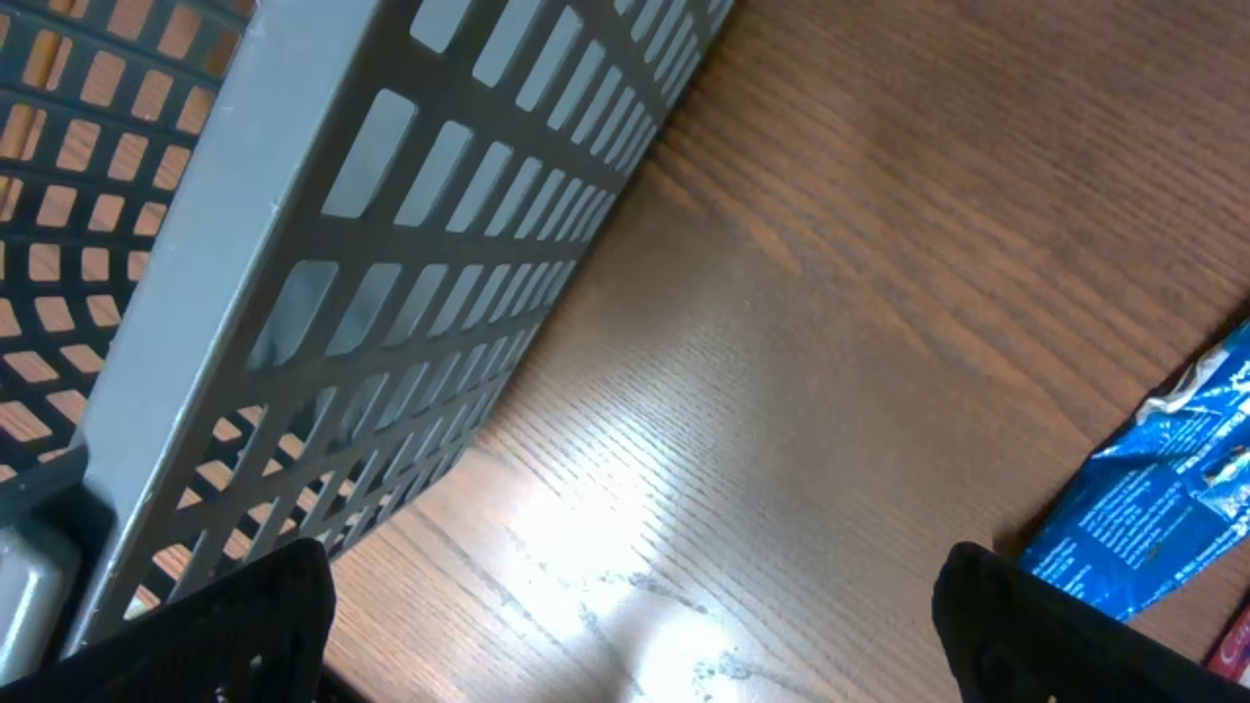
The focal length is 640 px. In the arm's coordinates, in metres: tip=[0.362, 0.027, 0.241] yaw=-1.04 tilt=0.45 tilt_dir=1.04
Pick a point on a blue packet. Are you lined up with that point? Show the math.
Blue packet: pixel (1147, 518)
Spot straight below the gripper: (736, 384)
Offset right in the image ≈ 0.182 m
Offset up in the image ≈ -0.050 m
Image right, in the arm's axes = (cos(yaw), sin(yaw)) = (cos(-1.04), sin(-1.04)) = (0.506, -0.862)
Image up, in the arm's axes = (-sin(yaw), cos(yaw)) = (0.862, 0.506)
Move = offset right · image right + offset up · image up = 0.182 · (0.506, -0.862) + (-0.050) · (0.862, 0.506) = (0.049, -0.182) m
New position = tip + move = (0.362, 0.027) + (0.049, -0.182) = (0.411, -0.155) m
Length of the move = √(0.049² + (-0.182)²) = 0.188 m
Lined up (within 0.02 m)? 0.188 ≥ 0.02, so no
